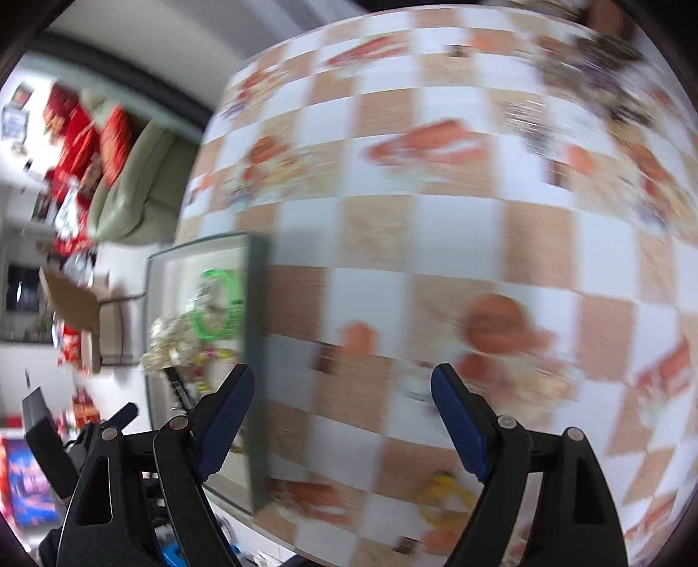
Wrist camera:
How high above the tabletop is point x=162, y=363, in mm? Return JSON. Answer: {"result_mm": 37}
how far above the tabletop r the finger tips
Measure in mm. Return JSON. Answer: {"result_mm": 77}
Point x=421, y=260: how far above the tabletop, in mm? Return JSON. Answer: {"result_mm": 0}
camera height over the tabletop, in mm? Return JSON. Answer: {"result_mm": 197}
